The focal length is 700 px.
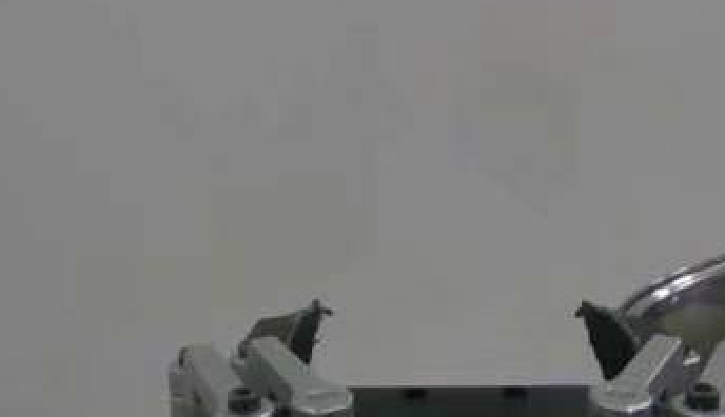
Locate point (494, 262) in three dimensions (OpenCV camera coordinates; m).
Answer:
(0.133, 0.053, 0.693)

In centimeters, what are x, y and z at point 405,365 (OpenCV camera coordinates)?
(4.5, 15.7, 71.2)

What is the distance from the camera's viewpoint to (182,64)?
66.1 cm

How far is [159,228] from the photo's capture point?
0.689m

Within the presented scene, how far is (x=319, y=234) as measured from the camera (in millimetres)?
689

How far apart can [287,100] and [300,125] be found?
0.027m

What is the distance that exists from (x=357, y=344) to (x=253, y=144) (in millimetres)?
223

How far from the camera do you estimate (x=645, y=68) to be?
2.161 feet

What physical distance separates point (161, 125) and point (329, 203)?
176 millimetres

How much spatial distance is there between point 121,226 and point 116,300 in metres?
0.073

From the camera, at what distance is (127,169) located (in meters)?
0.679

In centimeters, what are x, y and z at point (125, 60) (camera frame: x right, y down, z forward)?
(-22.2, -14.0, 66.1)

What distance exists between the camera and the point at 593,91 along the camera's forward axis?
66.3 cm

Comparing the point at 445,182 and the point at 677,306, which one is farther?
the point at 445,182

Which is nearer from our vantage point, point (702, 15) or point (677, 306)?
point (677, 306)

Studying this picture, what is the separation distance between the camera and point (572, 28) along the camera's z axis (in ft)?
2.142

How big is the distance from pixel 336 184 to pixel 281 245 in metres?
0.081

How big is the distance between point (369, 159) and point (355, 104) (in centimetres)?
5.5

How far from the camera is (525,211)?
0.684 metres

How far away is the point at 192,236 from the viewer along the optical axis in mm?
690

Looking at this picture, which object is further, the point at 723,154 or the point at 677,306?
the point at 723,154
